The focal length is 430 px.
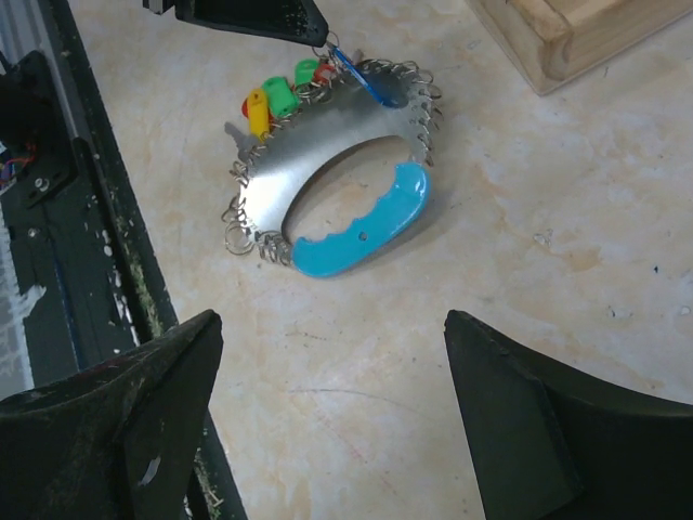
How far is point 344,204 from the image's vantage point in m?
0.317

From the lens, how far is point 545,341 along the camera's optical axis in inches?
9.89

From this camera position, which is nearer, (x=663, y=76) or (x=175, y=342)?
(x=175, y=342)

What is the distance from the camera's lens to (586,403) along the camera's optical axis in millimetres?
67

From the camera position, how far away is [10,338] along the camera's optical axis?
0.403 meters

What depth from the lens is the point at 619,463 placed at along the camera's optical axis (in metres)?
0.058

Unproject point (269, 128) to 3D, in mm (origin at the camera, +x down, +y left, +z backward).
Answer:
(-108, 62, -338)

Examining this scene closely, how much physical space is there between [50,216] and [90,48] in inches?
7.91

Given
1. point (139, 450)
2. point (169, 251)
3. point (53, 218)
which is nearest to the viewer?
point (139, 450)

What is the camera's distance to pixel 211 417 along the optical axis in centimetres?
32.9

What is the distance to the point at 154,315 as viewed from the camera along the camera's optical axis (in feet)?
1.240

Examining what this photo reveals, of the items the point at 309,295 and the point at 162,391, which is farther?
the point at 309,295

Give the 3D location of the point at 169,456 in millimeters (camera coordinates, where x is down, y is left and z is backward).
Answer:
(48, 44, -105)

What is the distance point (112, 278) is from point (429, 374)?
0.960 ft

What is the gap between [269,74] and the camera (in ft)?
1.216

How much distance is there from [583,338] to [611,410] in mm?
211

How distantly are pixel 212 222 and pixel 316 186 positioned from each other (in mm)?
97
